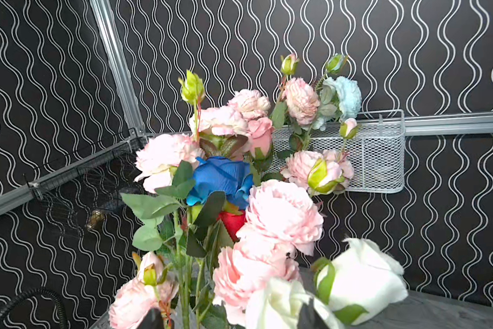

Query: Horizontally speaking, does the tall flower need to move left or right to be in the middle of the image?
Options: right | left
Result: right
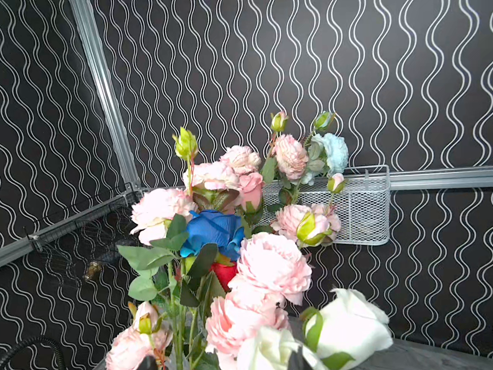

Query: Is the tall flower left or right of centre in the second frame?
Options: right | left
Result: left
